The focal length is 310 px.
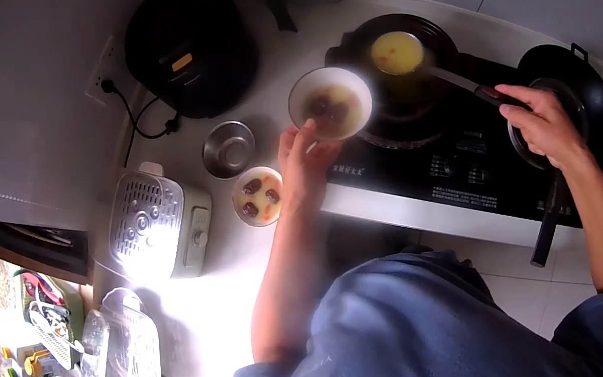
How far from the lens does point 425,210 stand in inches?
26.06

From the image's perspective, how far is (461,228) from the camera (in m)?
0.677

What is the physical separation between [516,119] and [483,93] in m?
0.073

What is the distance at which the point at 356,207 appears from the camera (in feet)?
2.146

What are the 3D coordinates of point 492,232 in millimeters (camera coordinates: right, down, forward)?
(494, 121, 695)

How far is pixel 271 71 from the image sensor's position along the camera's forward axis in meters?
0.798

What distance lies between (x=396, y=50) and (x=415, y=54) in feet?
0.114

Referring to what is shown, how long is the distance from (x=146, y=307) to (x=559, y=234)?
6.650 ft

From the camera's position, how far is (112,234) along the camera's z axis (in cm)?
67.3

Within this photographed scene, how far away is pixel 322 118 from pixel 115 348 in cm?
89.0

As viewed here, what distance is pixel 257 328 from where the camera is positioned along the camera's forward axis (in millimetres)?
407

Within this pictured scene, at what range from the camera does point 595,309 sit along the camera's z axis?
211 mm

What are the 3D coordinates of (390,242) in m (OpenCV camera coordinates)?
(0.410, 0.257, 1.390)

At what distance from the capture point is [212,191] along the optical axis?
0.751 meters

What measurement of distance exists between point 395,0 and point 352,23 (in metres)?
0.132

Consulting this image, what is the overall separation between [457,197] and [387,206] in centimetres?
17.0

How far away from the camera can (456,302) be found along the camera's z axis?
0.294 metres

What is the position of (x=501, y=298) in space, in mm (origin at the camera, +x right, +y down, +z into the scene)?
(1054, 616, 1343)
